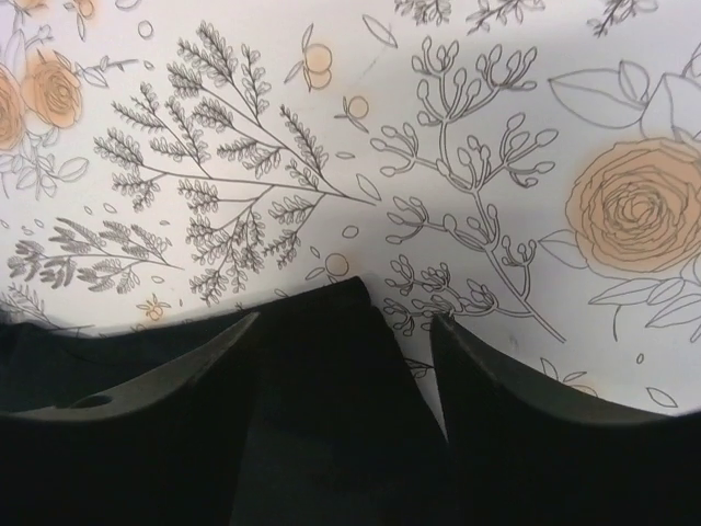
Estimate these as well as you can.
What distance separates the black cloth seen at (319,351) from the camera in cm?
16.8
Is the spot at pixel (571,287) less than 28 centimeters out from the lens? (Y/N)
Y
Give me the depth of the spot at pixel (434,479). Use cm.
16.5
